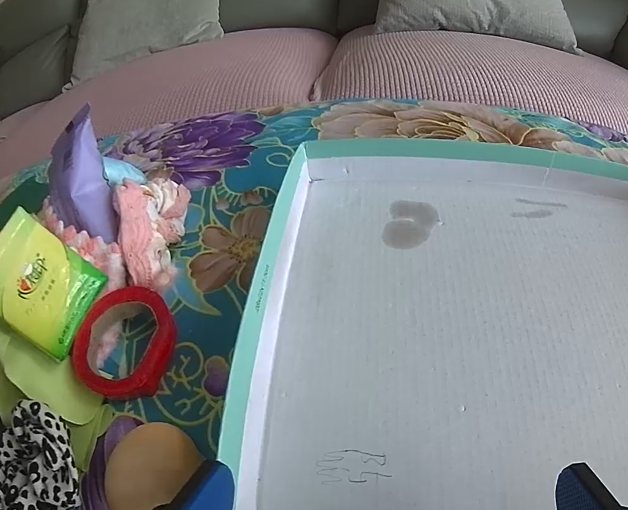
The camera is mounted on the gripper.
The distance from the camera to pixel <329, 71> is 55 centimetres.
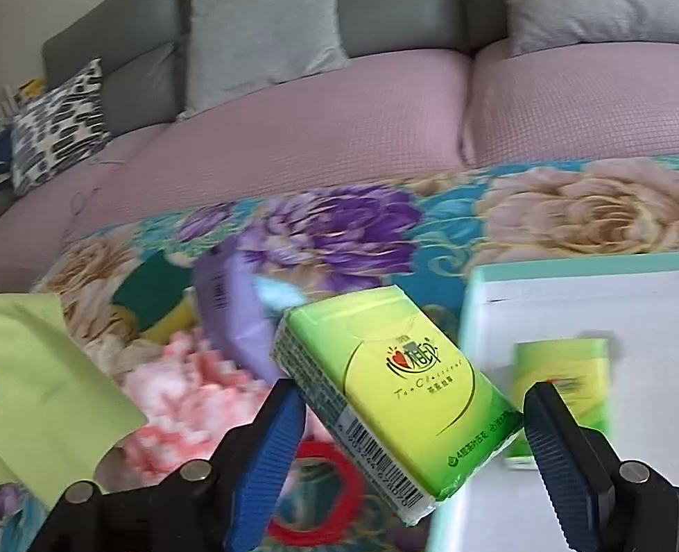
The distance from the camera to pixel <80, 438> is 15 centimetres.
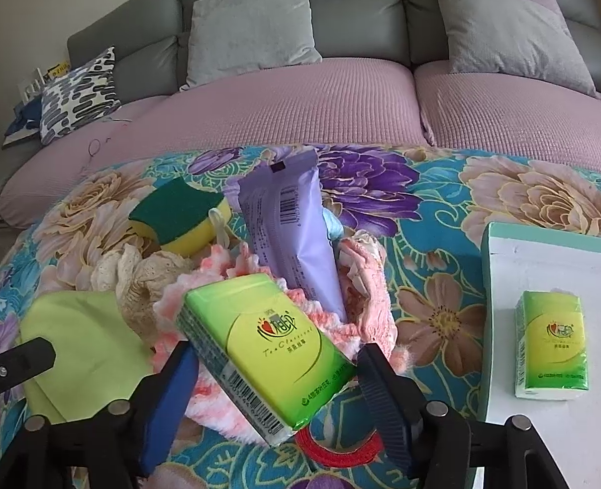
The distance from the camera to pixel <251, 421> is 9 centimetres.
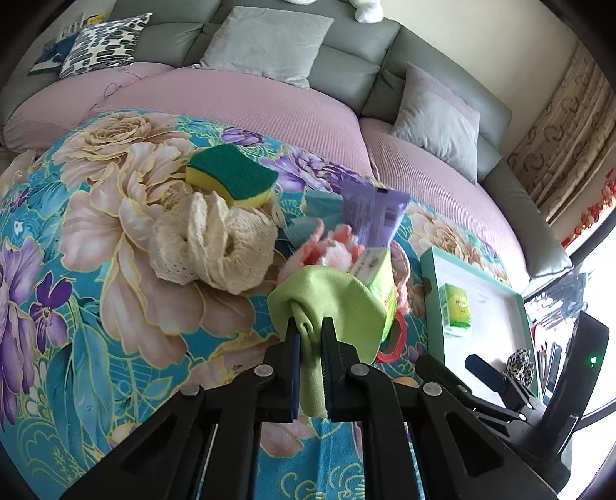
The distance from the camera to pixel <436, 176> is 56 centimetres.
